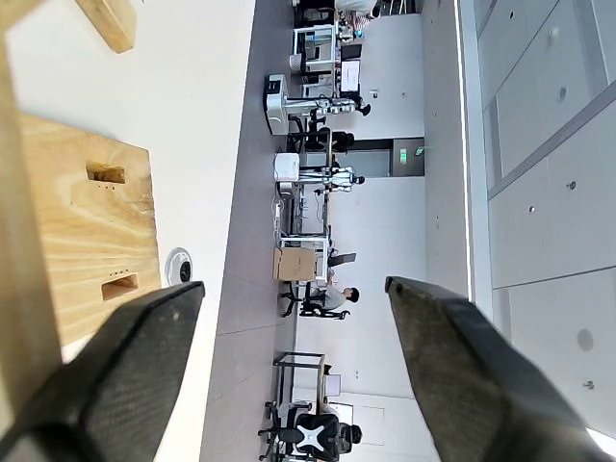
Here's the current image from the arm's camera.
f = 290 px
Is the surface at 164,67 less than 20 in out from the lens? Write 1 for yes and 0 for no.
1
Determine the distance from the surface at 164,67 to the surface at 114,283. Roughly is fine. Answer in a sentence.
It comes to 8 in.
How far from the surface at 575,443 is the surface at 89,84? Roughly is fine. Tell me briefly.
Somewhere around 11 in.
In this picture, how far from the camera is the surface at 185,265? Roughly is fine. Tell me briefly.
About 12 in.
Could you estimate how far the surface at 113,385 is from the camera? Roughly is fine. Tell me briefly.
About 2 in.
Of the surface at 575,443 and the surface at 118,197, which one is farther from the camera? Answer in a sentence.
I'd go with the surface at 118,197.
